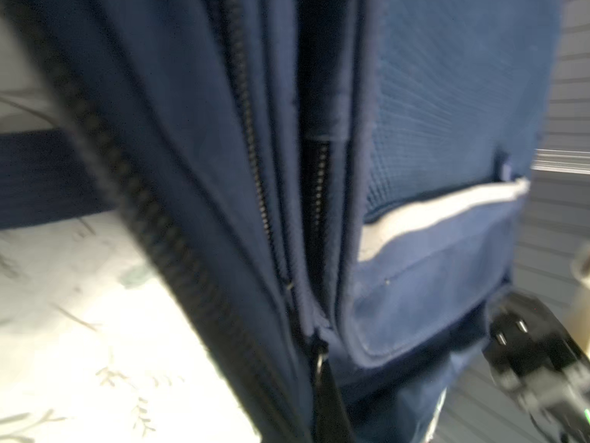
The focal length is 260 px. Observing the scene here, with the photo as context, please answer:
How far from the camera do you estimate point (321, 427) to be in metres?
0.063

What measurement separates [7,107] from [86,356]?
9.1 cm

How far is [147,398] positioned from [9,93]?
0.430 ft

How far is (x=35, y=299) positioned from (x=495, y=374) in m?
0.320

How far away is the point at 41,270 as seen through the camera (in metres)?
0.097

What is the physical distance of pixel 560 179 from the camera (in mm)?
658

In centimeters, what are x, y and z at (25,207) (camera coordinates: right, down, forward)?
(-8.7, -0.4, 8.7)

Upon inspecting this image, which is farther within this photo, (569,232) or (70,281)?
(569,232)

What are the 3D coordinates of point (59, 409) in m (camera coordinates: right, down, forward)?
(-0.097, 0.072, 0.110)

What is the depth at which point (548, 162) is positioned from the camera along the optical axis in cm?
67.3

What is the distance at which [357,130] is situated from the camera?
6.0 centimetres

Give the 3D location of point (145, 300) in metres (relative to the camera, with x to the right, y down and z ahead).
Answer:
(-0.069, 0.034, 0.122)

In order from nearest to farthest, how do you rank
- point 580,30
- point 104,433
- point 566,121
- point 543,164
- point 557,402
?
point 104,433, point 557,402, point 580,30, point 566,121, point 543,164

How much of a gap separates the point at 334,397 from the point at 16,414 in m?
0.122

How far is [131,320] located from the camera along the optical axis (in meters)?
0.120

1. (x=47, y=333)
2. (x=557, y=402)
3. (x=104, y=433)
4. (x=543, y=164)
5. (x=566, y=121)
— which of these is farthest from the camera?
(x=543, y=164)

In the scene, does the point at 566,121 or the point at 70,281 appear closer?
the point at 70,281

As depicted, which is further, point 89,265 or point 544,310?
point 544,310

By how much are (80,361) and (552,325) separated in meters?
0.326

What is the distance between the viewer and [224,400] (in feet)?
0.550

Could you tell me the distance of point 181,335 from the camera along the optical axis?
0.452 feet

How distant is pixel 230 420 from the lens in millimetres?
175

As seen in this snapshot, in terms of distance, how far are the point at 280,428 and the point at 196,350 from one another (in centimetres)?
9.9
